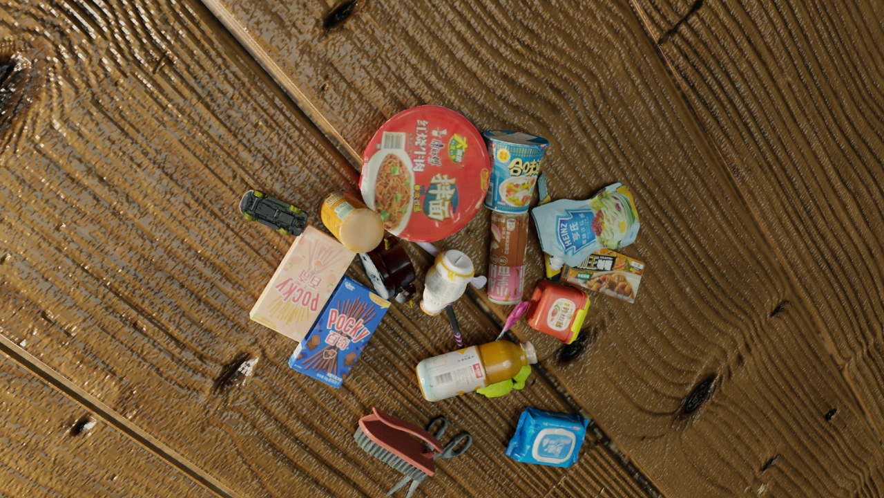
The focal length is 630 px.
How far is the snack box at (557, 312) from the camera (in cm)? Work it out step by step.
Edge pixels: (530, 297), (585, 318)
Real size ≈ 9.7 cm
Apparent size = √((585 − 530)² + (318 − 297)²) = 59 px
Depth = focal length × real size ÷ apparent size = 630 × 9.7 ÷ 59 = 103.6 cm
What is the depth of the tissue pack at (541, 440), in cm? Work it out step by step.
Edge pixels: (514, 432), (582, 443)
Real size ≈ 12.2 cm
Apparent size = √((582 − 514)² + (443 − 432)²) = 69 px
Depth = focal length × real size ÷ apparent size = 630 × 12.2 ÷ 69 = 111.4 cm
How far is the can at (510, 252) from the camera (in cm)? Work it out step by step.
Edge pixels: (509, 213), (504, 304)
Real size ≈ 14.4 cm
Apparent size = √((509 − 504)² + (304 − 213)²) = 91 px
Depth = focal length × real size ÷ apparent size = 630 × 14.4 ÷ 91 = 99.7 cm
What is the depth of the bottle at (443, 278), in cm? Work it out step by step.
Edge pixels: (463, 252), (425, 313)
Real size ≈ 10.8 cm
Apparent size = √((463 − 425)² + (313 − 252)²) = 72 px
Depth = focal length × real size ÷ apparent size = 630 × 10.8 ÷ 72 = 94.5 cm
